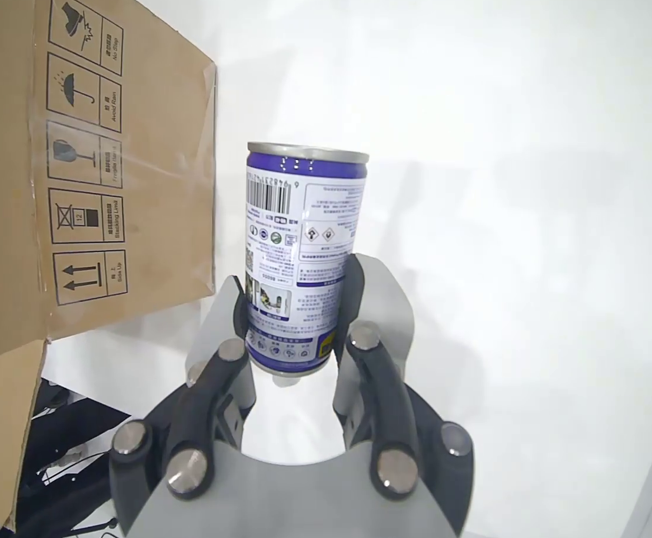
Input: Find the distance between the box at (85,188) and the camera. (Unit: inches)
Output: Roughly 6.8 inches
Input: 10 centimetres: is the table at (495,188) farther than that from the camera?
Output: Yes
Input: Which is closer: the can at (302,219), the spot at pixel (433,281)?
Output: The can at (302,219)
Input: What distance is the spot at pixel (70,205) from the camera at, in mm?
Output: Roughly 164 millimetres
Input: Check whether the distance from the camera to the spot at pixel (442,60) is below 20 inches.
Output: Yes
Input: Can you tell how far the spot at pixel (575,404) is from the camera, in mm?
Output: Roughly 215 millimetres
